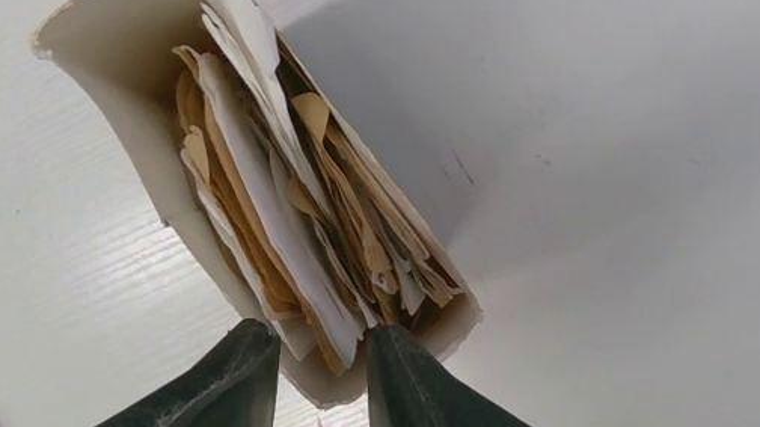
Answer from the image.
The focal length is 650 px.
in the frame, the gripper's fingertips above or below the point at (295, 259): below
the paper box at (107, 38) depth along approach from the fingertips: 9 cm
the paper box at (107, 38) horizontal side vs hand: left
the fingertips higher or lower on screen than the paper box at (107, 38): lower
